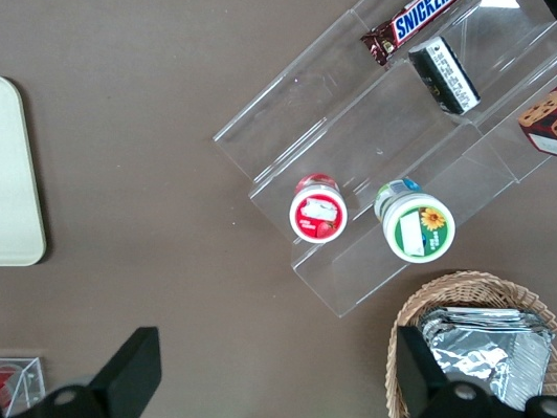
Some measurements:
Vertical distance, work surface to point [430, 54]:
14 cm
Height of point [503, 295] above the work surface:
4 cm
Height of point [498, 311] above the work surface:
7 cm
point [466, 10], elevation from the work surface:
3 cm
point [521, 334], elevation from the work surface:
7 cm
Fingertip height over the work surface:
40 cm
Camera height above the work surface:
54 cm
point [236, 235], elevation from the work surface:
0 cm
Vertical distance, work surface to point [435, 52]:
14 cm
